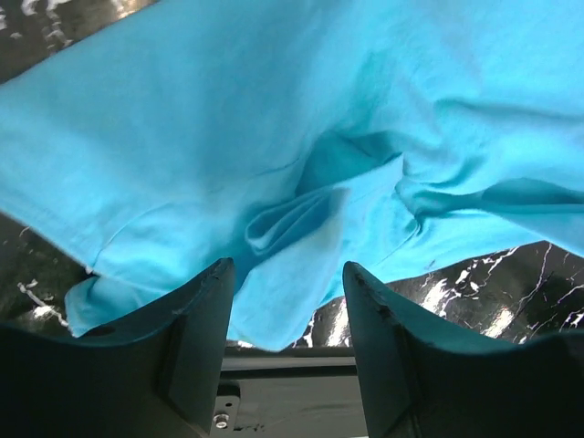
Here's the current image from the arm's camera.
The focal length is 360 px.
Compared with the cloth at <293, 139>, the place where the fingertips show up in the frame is lower.
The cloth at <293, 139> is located 5.6cm from the end effector's fingertips.
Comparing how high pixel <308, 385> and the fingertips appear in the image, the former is lower.
